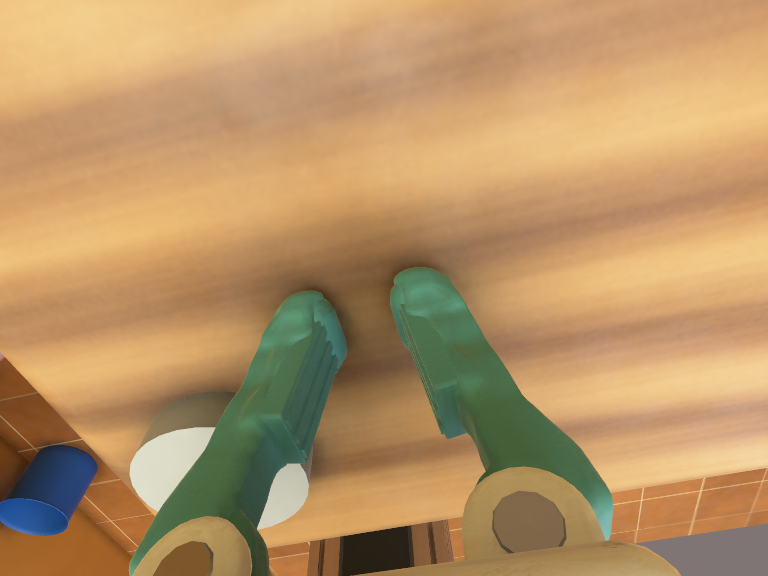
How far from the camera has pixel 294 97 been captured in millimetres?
94

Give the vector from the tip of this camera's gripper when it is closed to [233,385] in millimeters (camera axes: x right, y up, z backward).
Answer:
(-43, -23, -16)

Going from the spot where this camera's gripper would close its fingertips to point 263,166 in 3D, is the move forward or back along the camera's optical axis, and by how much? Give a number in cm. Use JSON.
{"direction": "back", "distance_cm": 2.1}

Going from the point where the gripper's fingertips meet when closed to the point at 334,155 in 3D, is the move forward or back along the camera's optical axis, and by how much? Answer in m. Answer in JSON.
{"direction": "back", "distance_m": 0.022}

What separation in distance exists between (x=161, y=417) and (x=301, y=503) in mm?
54

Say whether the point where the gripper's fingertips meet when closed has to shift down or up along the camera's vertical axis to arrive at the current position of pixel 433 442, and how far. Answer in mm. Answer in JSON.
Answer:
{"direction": "down", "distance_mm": 48}

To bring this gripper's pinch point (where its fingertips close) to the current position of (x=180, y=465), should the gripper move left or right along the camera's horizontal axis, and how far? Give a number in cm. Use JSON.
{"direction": "left", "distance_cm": 5.9}

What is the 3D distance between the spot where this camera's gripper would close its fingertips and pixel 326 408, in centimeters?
4.2

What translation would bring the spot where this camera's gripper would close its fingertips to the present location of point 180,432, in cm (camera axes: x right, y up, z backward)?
(-5.5, -3.5, -0.6)

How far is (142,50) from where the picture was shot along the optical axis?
0.088 meters

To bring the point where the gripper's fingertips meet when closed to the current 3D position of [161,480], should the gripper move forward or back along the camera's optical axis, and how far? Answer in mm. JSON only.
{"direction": "forward", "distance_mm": 18}

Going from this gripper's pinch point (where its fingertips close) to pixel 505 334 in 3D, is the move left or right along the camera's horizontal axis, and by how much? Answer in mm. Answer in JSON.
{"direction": "right", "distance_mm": 40}

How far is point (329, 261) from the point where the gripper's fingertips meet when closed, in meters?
0.018

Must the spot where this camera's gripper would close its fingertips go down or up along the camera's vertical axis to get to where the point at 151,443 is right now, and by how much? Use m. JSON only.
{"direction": "down", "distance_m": 0.039}

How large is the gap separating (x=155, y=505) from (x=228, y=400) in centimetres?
4.9

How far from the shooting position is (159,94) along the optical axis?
9.3cm

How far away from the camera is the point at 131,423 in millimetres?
147

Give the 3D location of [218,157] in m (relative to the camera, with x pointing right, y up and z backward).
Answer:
(-0.037, 0.030, -0.100)

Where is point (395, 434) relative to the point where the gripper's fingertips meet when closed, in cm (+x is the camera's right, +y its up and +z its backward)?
(0.8, -4.4, -3.1)

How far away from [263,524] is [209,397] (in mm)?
54
